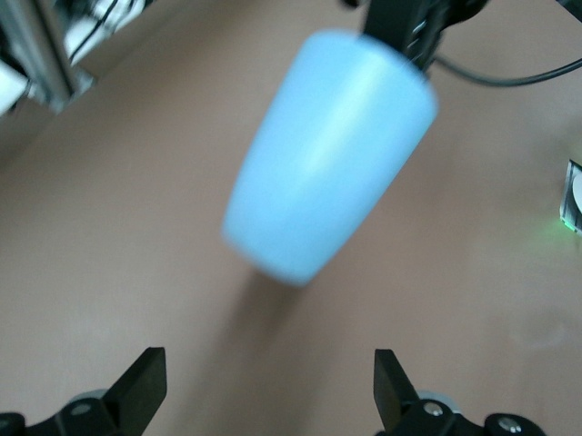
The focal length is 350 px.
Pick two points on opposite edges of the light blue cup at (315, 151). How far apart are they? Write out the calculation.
Actual size ≈ 8.9 cm
Opposite edges: (265, 118), (381, 195)
Size in the image = √((381 − 265)² + (195 − 118)²) = 139 px
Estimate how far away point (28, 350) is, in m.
0.401
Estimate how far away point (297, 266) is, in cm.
22.1
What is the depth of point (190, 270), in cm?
48.7
